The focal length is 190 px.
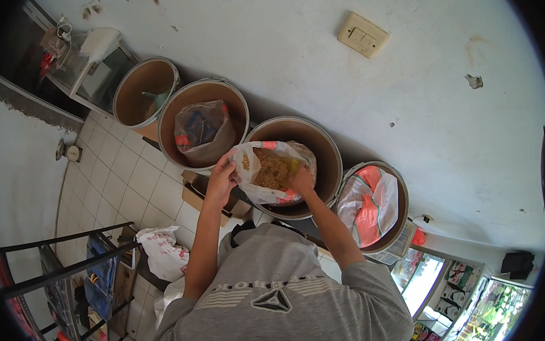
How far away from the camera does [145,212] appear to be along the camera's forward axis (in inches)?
53.34

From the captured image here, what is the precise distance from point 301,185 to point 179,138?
53.9 centimetres

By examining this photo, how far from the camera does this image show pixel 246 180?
0.515 metres

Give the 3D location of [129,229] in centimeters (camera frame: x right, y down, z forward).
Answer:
(-123.0, 51.4, 124.1)

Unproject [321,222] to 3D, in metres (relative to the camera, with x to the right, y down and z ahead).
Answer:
(0.142, 0.148, 0.521)

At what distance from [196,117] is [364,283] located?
3.046ft

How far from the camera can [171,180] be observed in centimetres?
141.8

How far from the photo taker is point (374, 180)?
0.625 metres

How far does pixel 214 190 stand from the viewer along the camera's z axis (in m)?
0.415

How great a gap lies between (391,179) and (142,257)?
5.681 ft

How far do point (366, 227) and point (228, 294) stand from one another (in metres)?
0.573

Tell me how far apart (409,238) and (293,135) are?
103.5 centimetres

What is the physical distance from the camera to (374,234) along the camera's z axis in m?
0.630

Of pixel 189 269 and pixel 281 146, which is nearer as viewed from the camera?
pixel 189 269

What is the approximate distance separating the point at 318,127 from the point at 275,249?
0.478 metres

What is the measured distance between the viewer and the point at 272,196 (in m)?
0.591

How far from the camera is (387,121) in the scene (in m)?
0.455

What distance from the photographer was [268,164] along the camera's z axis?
0.838 m

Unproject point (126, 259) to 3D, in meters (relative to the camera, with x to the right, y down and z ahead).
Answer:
(-1.242, 0.769, 1.129)

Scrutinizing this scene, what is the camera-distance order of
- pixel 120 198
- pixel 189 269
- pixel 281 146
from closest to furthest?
pixel 189 269 → pixel 281 146 → pixel 120 198

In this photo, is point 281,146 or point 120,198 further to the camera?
point 120,198

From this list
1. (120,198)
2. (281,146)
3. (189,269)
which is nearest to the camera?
(189,269)
